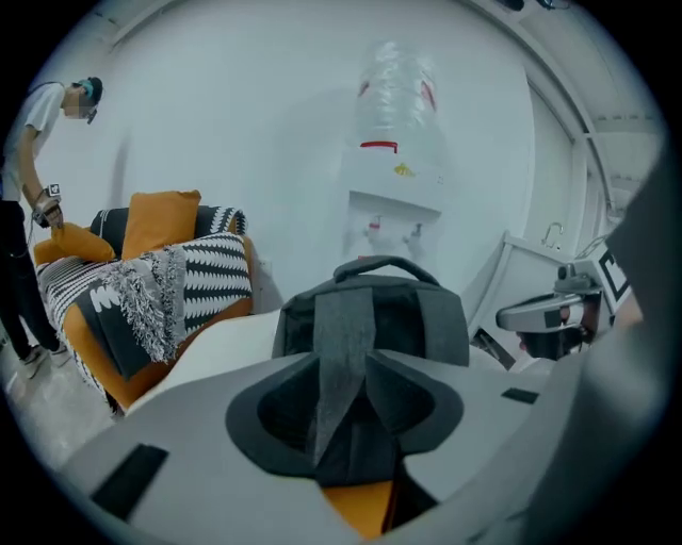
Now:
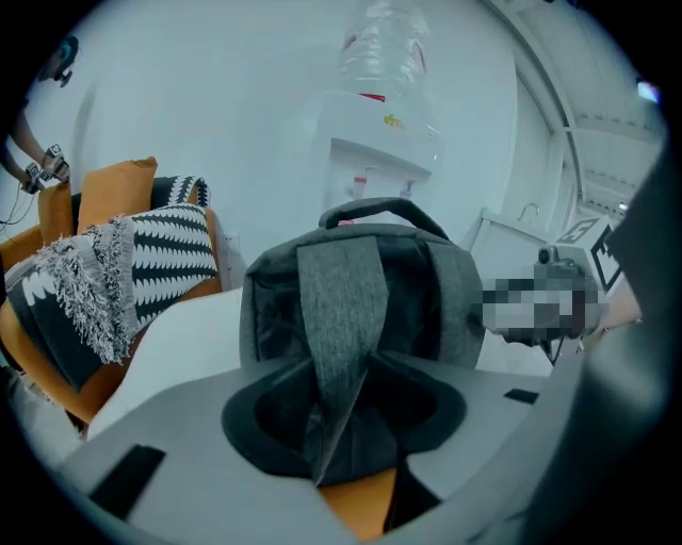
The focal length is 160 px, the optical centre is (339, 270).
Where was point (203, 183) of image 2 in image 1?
[241, 214]
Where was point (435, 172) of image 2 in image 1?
[445, 211]
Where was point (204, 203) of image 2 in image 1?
[241, 232]
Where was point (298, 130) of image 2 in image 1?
[324, 170]
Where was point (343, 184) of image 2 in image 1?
[360, 227]
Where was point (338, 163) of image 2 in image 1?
[355, 209]
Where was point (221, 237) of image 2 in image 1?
[255, 262]
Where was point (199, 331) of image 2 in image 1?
[240, 345]
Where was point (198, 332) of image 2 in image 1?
[239, 345]
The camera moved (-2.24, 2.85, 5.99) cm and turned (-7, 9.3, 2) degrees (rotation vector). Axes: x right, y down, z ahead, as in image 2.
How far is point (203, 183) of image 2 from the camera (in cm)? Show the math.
Same point in image 1: (241, 214)
Lens distortion: too large to triangulate
Depth by eye ~ 45.2 cm
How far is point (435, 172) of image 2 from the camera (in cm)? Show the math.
Same point in image 1: (445, 211)
Lens distortion: too large to triangulate
Depth by eye ~ 31.4 cm
